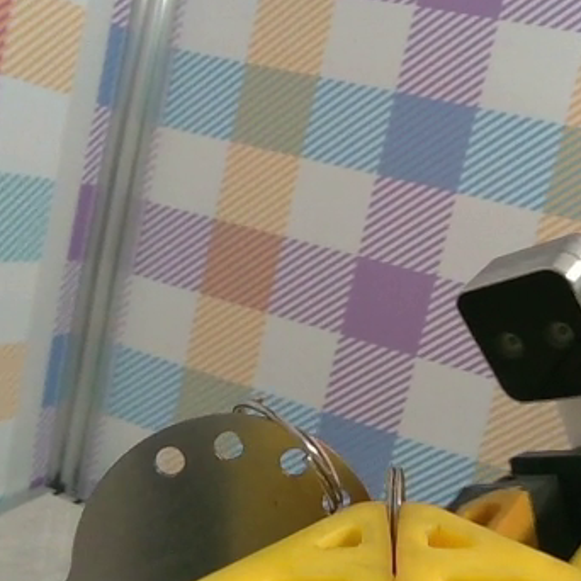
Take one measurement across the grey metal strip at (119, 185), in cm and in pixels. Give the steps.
True size ≈ 4.6 cm
Edge pixels: (99, 182), (140, 190)
Size in pixels = √((140 − 99)² + (190 − 182)²) = 42 px
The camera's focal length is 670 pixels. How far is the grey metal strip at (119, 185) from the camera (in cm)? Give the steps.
Depth = focal length × true size ÷ size in pixels = 670 × 4.6 ÷ 42 = 73.4 cm
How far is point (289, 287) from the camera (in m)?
0.742
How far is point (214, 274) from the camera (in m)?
0.764
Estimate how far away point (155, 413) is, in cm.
79.4
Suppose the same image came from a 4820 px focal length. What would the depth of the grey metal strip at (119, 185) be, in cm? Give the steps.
Depth = focal length × true size ÷ size in pixels = 4820 × 4.6 ÷ 42 = 527.9 cm
